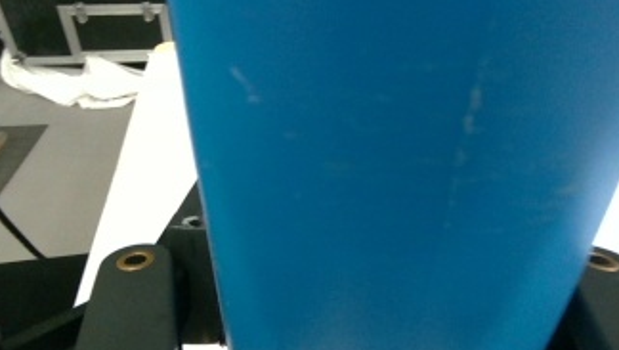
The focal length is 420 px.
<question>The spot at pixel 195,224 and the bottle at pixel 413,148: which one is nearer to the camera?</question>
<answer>The closer one is the bottle at pixel 413,148.</answer>
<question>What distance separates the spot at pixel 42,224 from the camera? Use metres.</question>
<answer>Close to 1.254 m.</answer>
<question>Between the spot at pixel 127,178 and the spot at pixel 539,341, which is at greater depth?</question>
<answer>The spot at pixel 127,178 sits farther back.</answer>
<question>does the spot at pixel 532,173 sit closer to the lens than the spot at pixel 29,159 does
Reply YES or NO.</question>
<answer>YES</answer>
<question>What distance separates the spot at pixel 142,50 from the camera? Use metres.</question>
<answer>It's roughly 1.949 m from the lens.</answer>
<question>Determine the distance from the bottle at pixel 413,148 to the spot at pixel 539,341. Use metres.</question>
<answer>Just about 0.044 m.</answer>
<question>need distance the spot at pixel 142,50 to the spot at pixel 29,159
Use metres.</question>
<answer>approx 0.736 m</answer>
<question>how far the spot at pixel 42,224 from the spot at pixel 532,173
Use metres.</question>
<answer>1.482 m or so.</answer>
